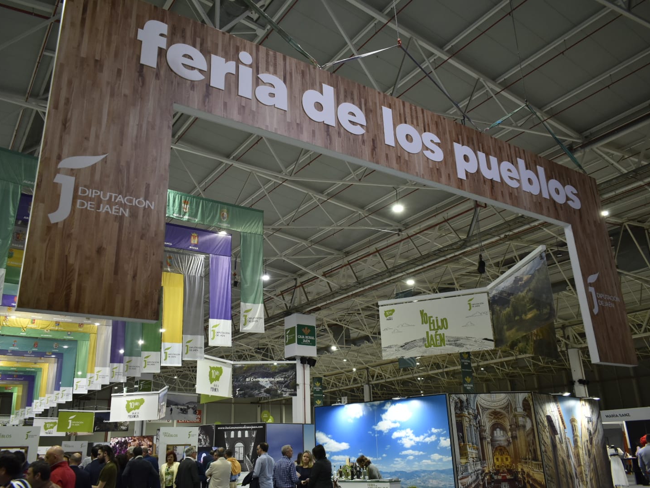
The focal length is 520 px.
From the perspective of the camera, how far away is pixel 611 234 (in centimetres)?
1486

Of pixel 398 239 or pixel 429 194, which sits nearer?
pixel 429 194

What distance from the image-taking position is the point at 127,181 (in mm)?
3379

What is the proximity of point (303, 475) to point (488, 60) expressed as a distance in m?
7.38

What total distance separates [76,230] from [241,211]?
6.85 metres

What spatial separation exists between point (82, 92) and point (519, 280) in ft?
25.9

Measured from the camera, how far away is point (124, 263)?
322cm

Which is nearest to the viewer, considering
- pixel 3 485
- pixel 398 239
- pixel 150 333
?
pixel 3 485

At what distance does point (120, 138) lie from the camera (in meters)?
3.45

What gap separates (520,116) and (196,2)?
6283 mm

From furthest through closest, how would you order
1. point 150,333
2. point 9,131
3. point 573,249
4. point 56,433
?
point 56,433 > point 150,333 > point 9,131 > point 573,249

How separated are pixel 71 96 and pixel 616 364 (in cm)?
620

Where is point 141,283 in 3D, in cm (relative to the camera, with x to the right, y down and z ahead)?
(-116, 25, 325)

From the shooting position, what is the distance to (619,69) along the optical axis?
8.78 meters

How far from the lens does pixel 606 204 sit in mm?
11849

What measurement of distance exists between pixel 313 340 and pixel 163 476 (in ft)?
26.5

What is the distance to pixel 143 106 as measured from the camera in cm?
363

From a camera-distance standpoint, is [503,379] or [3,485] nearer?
[3,485]

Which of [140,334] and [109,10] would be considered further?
[140,334]

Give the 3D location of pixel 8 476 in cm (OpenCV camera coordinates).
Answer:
(-197, 145, 321)

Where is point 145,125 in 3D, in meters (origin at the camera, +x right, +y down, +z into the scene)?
(-1.25, -0.83, 3.61)

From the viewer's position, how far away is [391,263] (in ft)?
54.2

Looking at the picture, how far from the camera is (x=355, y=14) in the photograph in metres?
7.83
